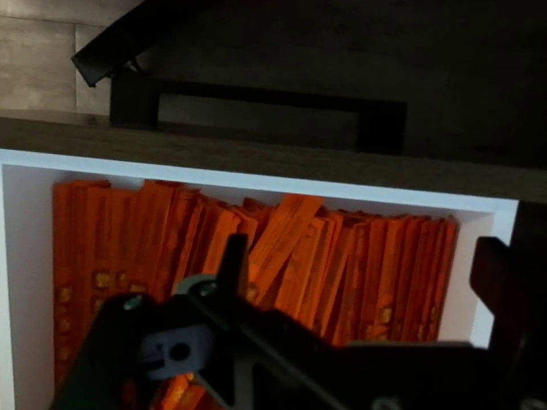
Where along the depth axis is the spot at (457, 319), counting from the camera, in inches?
11.9 inches
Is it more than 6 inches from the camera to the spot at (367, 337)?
Yes
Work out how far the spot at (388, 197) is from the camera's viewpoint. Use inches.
9.8 inches
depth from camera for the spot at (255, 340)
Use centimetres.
8.8 centimetres
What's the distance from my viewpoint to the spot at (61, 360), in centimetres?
38.2 centimetres
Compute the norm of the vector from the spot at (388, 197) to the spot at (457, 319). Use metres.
0.123 metres
